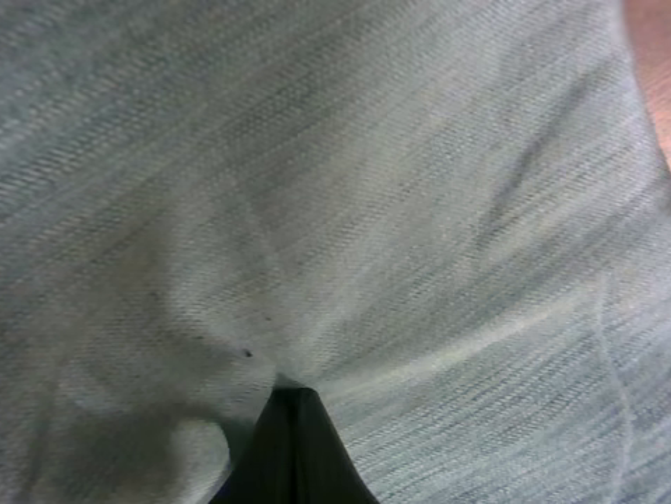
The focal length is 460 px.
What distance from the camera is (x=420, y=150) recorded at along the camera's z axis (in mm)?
81

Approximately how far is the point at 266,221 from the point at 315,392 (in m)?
0.04

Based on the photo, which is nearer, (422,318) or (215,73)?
(215,73)

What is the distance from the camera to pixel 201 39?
0.06 meters

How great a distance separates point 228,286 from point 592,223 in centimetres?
7.6

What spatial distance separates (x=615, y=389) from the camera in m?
0.12

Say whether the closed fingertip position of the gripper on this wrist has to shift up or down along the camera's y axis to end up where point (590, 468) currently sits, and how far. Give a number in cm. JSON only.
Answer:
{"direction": "down", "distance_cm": 2.1}

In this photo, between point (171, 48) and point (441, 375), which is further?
point (441, 375)

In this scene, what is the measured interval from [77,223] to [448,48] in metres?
0.07

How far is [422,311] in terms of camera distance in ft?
0.30

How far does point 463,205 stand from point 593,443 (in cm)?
7.5

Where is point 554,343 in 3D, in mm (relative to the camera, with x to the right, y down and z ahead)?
(50, 21, 107)

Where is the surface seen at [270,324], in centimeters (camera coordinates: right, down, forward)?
(-1.2, 1.3, 8.3)

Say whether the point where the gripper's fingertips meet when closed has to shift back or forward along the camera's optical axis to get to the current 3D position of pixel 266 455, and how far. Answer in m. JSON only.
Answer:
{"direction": "back", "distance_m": 0.029}

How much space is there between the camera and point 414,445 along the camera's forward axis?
104mm

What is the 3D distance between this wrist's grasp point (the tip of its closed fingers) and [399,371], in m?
0.02

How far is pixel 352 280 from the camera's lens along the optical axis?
8.4 cm

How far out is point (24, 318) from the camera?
6.8 cm

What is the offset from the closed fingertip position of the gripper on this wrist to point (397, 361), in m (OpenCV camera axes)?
(0.021, -0.011, 0.000)

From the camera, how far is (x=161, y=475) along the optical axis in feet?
0.30

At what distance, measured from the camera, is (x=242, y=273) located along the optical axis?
7.9cm

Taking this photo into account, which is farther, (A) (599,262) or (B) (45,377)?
(A) (599,262)

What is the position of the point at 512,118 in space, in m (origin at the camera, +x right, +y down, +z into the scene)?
(0.033, -0.025, 0.087)
